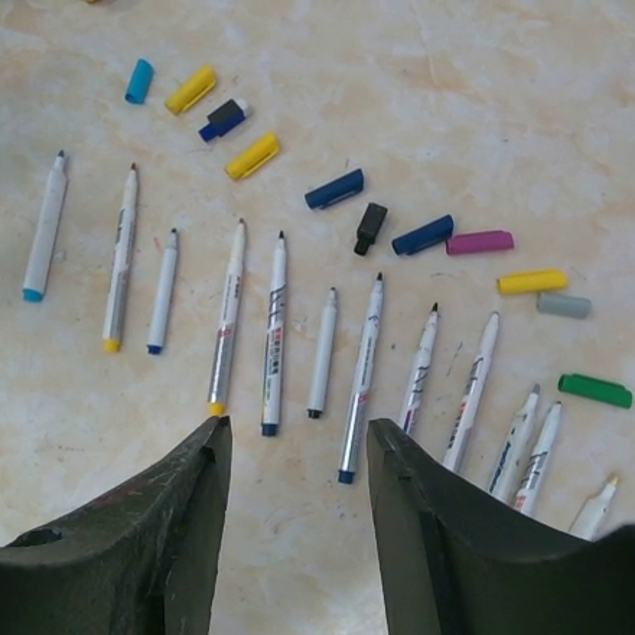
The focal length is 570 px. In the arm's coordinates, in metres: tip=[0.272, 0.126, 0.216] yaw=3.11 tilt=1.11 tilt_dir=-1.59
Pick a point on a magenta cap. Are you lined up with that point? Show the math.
Magenta cap: at (487, 241)
Spot straight below the gripper: (316, 463)
Offset right in the image ~ 0.111 m
Offset up in the image ~ 0.140 m
Image right, in the arm's axes = (cos(yaw), sin(yaw)) = (cos(3.11), sin(3.11)) = (-1.000, 0.032)
Image up, in the arm's axes = (-sin(yaw), cos(yaw)) = (-0.032, -1.000)
Move = offset right * image right + offset up * image up = 0.111 * (-1.000, 0.032) + 0.140 * (-0.032, -1.000) = (-0.115, -0.136) m
New position = tip + move = (0.272, 0.126) + (-0.115, -0.136) = (0.157, -0.010) m
Length of the move = sqrt((-0.115)**2 + (-0.136)**2) = 0.178 m
Lined up (within 0.02 m)? 0.178 >= 0.02, so no
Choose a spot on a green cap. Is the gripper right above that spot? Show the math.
Green cap: at (612, 393)
Spot straight below the gripper: (316, 463)
Offset right in the image ~ 0.179 m
Offset up in the image ~ 0.041 m
Image right, in the arm's axes = (cos(yaw), sin(yaw)) = (cos(3.11), sin(3.11)) = (-1.000, 0.032)
Image up, in the arm's axes = (-sin(yaw), cos(yaw)) = (-0.032, -1.000)
Move = offset right * image right + offset up * image up = 0.179 * (-1.000, 0.032) + 0.041 * (-0.032, -1.000) = (-0.180, -0.035) m
New position = tip + move = (0.272, 0.126) + (-0.180, -0.035) = (0.092, 0.091) m
Length of the move = sqrt((-0.180)**2 + (-0.035)**2) = 0.183 m
Lined up (within 0.02 m)? 0.183 >= 0.02, so no
